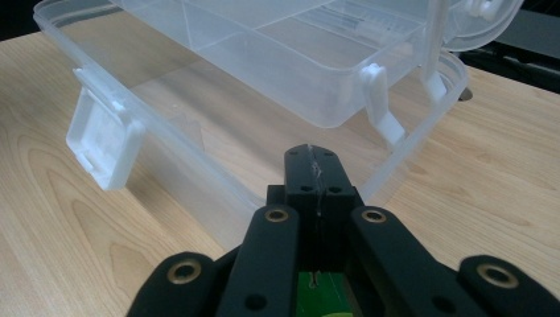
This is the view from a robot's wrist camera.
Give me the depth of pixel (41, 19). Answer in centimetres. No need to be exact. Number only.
24
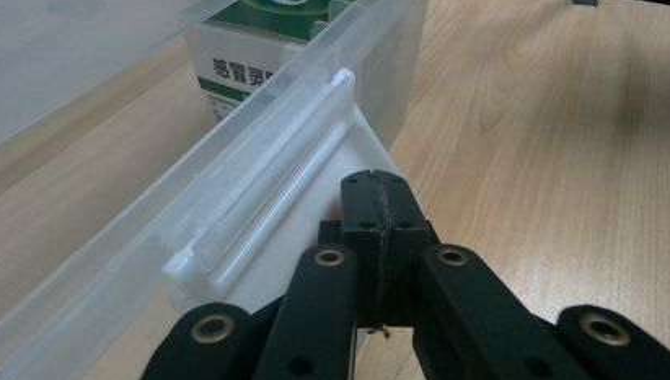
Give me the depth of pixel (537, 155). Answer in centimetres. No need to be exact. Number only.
20
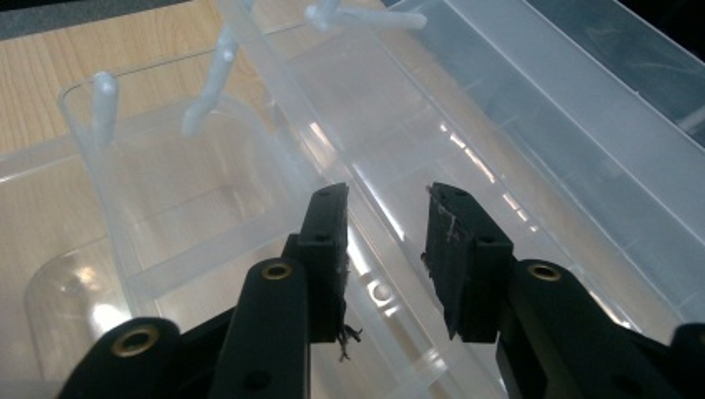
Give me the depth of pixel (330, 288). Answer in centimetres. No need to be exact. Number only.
8
